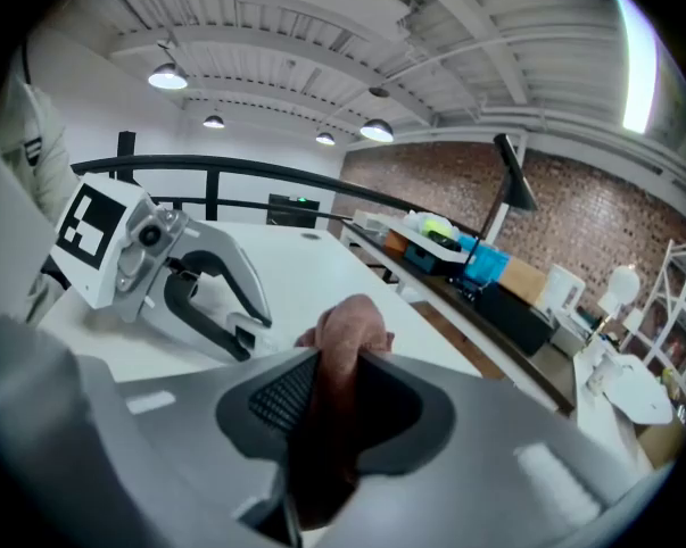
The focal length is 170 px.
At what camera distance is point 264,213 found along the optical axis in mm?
4695

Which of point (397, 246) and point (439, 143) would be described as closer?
point (397, 246)

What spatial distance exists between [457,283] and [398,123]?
4534 mm

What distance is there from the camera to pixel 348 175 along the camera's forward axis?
5268mm

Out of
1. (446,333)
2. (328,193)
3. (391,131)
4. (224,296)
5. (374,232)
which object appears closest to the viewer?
(224,296)

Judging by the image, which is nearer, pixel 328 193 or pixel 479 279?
pixel 479 279

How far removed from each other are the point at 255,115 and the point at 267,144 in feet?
3.263

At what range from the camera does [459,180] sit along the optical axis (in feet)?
7.368

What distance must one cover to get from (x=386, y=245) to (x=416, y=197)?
9.692 feet

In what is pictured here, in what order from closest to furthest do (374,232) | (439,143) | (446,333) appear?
(374,232)
(446,333)
(439,143)

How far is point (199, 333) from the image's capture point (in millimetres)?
113

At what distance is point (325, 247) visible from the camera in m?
0.482

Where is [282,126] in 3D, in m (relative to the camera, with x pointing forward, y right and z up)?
(3.950, -1.793, 4.409)

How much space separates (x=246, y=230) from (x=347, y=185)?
734 mm

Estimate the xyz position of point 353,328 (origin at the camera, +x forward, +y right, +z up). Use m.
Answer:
(0.108, 0.007, -0.035)

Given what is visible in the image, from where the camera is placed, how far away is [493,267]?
0.564 metres

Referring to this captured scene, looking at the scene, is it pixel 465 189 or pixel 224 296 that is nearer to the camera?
pixel 224 296

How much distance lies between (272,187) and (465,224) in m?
5.191

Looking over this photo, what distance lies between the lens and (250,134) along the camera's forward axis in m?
3.741

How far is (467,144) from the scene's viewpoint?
2006 mm

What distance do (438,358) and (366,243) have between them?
0.657 m

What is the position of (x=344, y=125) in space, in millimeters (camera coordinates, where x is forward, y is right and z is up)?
(3989, 59, 4305)

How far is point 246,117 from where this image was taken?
3399mm
